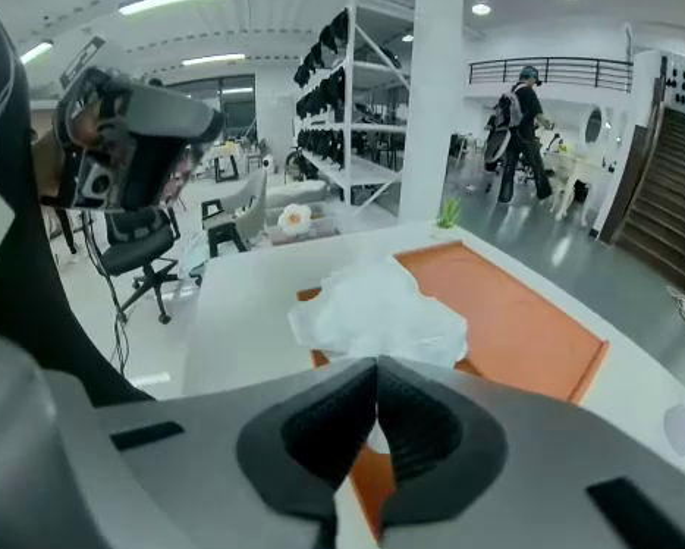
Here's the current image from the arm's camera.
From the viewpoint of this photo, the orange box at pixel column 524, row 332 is 6.8 in away.
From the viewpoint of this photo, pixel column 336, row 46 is 42.8 in away.
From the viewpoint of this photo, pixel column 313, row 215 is 85.0 in away.
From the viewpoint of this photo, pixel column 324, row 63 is 60.8 in away.
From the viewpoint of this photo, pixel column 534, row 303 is 7.7 in away.
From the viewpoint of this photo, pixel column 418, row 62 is 40.0 in away.
